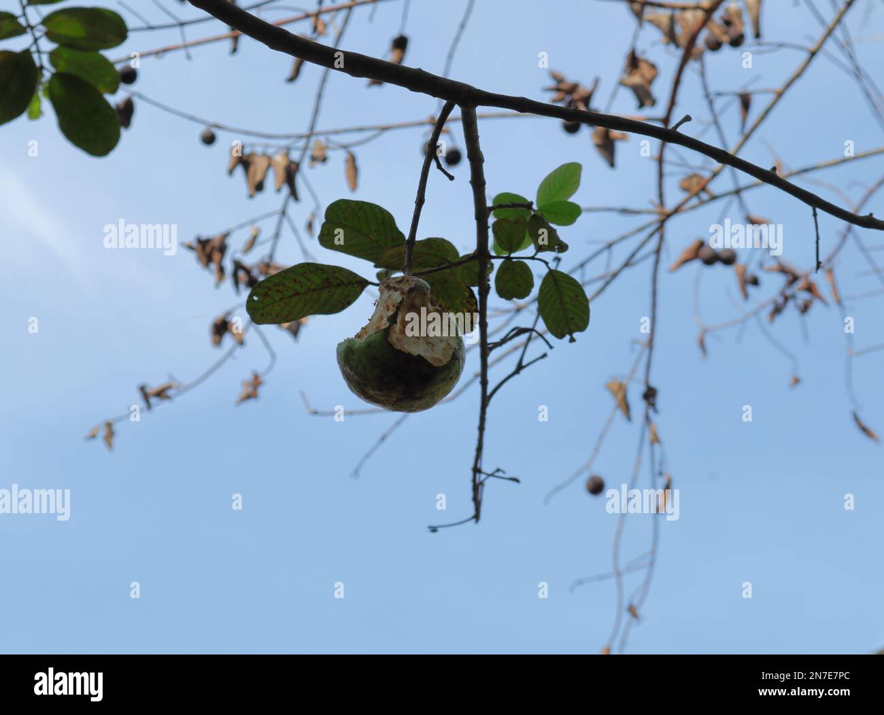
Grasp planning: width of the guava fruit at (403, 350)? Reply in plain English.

66 mm wide.

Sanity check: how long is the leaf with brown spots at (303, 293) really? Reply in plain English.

It's 68 mm long.

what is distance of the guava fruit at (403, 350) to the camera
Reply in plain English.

The guava fruit at (403, 350) sits about 606 mm away.

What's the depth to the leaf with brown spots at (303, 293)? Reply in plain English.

Close to 637 mm.

